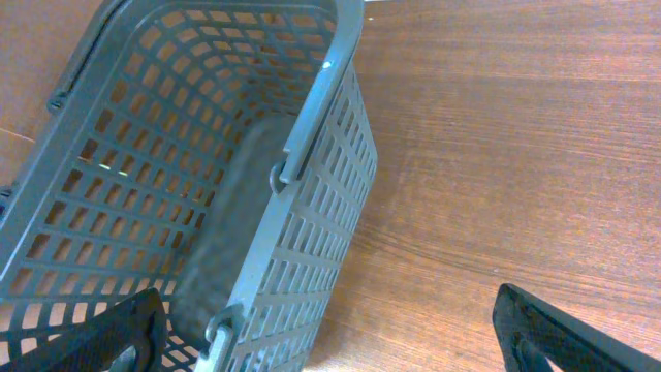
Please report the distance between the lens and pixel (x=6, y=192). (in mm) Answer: about 289mm
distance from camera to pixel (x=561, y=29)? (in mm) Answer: about 458mm
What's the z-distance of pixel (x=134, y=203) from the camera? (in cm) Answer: about 40.1cm
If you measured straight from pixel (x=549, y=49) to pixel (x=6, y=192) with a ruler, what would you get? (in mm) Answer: about 636mm
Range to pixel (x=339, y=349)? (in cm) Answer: about 43.4cm
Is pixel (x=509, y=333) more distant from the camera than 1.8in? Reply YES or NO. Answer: YES
